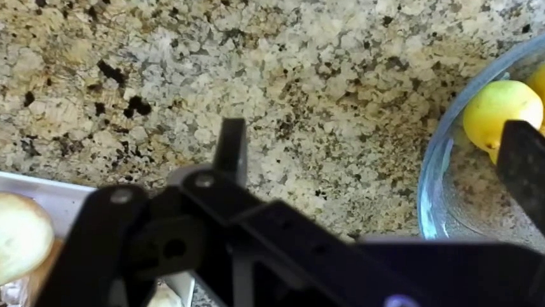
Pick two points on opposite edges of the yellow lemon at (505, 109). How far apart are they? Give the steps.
Actual span ≈ 6.2 cm
Edges: (465, 131), (536, 93)
Span in the image = √((536 - 465)² + (131 - 93)²) = 81 px
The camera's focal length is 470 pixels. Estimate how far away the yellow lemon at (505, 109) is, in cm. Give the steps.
Depth = focal length × actual span / span in the image = 470 × 6.2 / 81 = 36.0 cm
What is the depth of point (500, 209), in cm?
50.7
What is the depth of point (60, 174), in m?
0.493
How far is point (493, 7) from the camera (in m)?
0.420
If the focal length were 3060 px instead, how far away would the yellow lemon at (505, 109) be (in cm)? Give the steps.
Depth = focal length × actual span / span in the image = 3060 × 6.2 / 81 = 234.2 cm
